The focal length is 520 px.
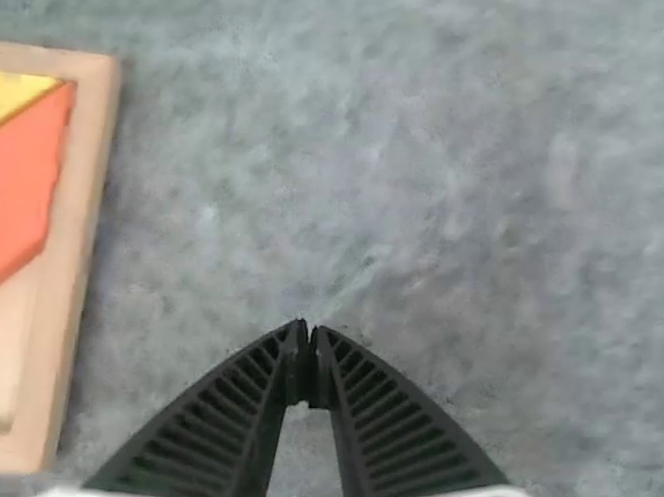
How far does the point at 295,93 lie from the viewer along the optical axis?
0.182m

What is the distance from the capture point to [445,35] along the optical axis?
19.5 cm

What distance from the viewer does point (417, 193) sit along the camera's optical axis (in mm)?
180

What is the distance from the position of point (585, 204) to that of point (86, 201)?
166mm

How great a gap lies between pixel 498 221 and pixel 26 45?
162mm

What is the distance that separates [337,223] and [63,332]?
0.289ft

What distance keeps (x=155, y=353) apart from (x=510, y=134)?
0.464 feet

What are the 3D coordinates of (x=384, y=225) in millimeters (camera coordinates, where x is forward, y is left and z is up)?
(176, -18, 8)

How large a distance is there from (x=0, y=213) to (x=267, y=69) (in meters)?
0.095

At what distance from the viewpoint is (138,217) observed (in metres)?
0.167

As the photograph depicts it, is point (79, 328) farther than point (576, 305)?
No

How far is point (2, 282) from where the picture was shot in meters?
0.153

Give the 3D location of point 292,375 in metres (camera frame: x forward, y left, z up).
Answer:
(0.117, 0.009, -0.028)

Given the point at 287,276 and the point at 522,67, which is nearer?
the point at 287,276

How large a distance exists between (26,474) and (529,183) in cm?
18.2

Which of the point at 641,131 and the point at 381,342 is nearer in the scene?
the point at 381,342

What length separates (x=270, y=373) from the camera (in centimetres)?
11.4

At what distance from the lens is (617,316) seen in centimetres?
18.0

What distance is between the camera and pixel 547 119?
0.193 metres

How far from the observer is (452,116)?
0.188m

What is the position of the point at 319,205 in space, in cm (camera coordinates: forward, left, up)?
(17.5, 0.4, 1.5)
